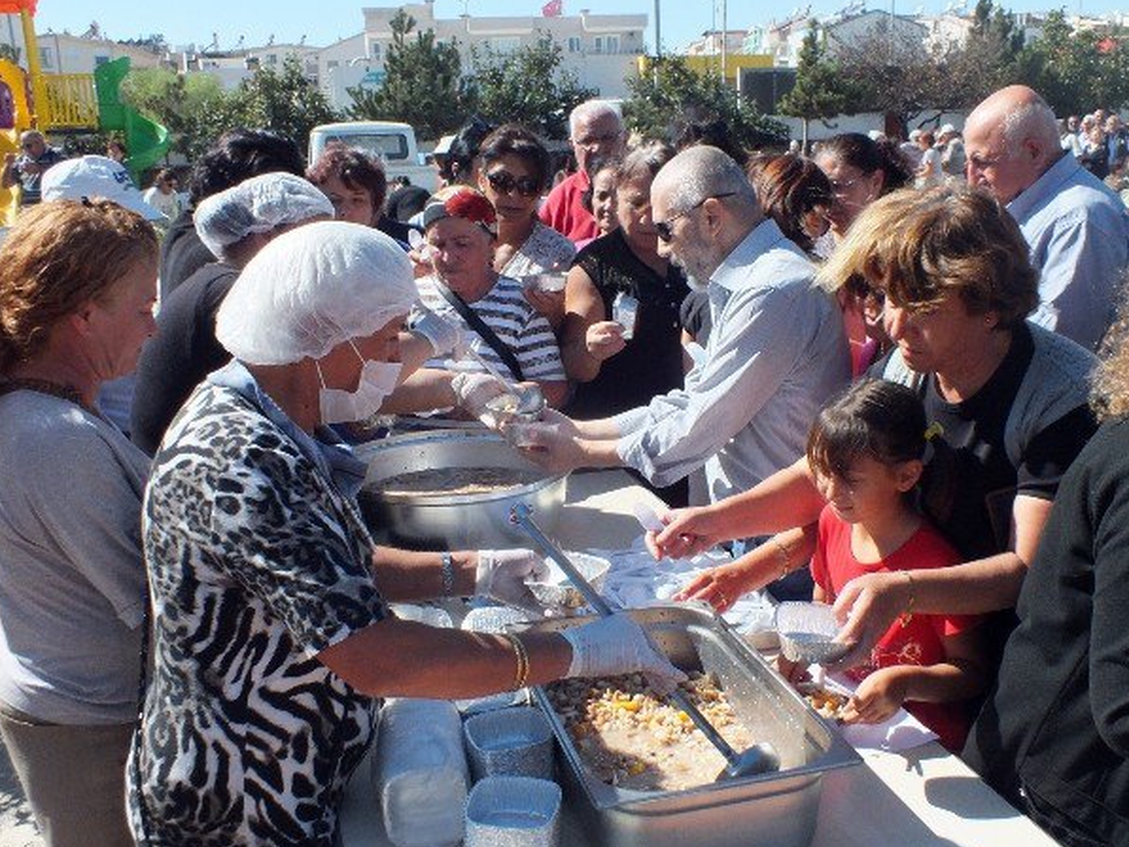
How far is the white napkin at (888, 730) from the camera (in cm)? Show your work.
Edge pixels: (823, 684), (936, 740)
Real span ≈ 20.7 cm
Span in the image = √((936 - 823)² + (740 - 684)²) = 126 px
Focal length ≈ 1060 px
Distance = focal length × real span / span in the image = 1060 × 20.7 / 126 = 174.1 cm
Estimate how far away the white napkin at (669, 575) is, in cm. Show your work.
Edge pixels: (604, 580), (728, 557)
Real span ≈ 28.2 cm
Span in the image = √((728 - 604)² + (580 - 557)²) = 126 px
Distance = focal length × real span / span in the image = 1060 × 28.2 / 126 = 237.2 cm
